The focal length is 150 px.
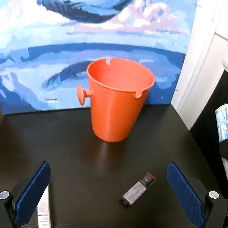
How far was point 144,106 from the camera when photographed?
1.411ft

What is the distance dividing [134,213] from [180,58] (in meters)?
0.376

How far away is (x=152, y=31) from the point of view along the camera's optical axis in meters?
0.301

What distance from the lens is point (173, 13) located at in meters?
0.278

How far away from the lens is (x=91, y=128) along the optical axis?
34.5 centimetres

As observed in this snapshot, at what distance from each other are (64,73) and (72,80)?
0.026 metres

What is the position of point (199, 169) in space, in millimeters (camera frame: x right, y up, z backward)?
(199, -125, -295)

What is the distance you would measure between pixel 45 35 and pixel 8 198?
295 mm

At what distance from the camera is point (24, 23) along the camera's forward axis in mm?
223

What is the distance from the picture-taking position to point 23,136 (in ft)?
0.984

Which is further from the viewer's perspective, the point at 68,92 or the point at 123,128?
the point at 68,92

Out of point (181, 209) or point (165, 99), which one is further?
point (165, 99)

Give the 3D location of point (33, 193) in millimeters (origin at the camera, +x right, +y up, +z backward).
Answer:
(-49, -48, -74)

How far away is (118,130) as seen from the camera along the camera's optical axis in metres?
0.296

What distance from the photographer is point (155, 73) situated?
37.3 centimetres

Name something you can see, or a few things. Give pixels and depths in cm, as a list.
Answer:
- small black box (138, 190): 23.1 cm
- slim carton (44, 210): 18.2 cm

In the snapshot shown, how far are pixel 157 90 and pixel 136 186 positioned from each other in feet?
0.886

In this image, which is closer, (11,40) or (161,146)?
(11,40)
